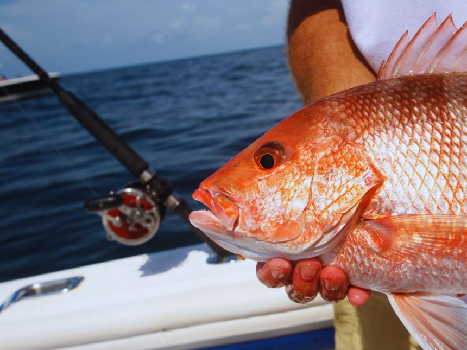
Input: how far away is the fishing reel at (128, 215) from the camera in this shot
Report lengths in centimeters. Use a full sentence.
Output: Seen from the camera, the fishing reel at (128, 215) lies at a depth of 106.7 cm.
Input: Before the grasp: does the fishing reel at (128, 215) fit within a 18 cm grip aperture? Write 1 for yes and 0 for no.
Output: 1
